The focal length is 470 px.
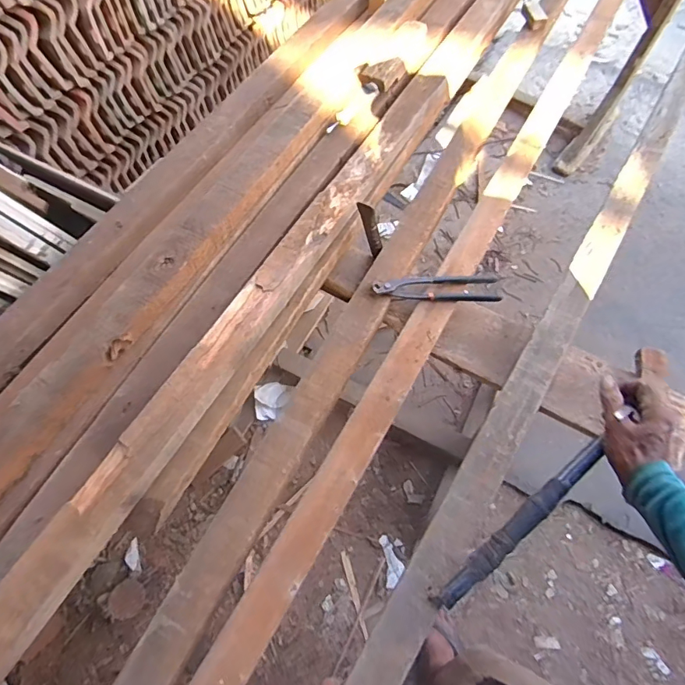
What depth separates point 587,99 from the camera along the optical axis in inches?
86.37

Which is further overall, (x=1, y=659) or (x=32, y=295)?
(x=32, y=295)

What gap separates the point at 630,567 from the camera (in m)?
1.33

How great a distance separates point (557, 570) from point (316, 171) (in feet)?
4.06

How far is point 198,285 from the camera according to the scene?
733mm

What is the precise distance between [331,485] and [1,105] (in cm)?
122.3

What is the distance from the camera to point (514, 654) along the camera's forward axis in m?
1.25

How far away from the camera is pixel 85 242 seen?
71.7cm

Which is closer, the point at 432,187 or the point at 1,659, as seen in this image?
the point at 1,659

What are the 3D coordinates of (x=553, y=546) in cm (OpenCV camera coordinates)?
(59.3, 56.9, 136.0)

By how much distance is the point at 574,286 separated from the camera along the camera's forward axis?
2.657ft

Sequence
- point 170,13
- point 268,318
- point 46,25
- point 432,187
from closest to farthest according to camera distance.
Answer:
1. point 268,318
2. point 432,187
3. point 46,25
4. point 170,13

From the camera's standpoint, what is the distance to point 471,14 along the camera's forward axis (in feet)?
3.47

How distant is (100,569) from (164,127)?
4.536ft

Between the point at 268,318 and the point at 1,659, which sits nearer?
the point at 1,659

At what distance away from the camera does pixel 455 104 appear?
7.069 feet

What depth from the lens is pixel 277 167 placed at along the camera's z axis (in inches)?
31.72

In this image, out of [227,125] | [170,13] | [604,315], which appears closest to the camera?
[227,125]

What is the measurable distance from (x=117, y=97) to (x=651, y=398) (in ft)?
5.13

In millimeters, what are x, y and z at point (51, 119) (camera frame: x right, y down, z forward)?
(-793, -609, 1238)

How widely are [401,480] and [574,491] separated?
50.2 cm

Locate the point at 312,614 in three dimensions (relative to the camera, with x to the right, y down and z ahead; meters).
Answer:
(-0.079, 0.697, 1.257)

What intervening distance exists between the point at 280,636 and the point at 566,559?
799mm
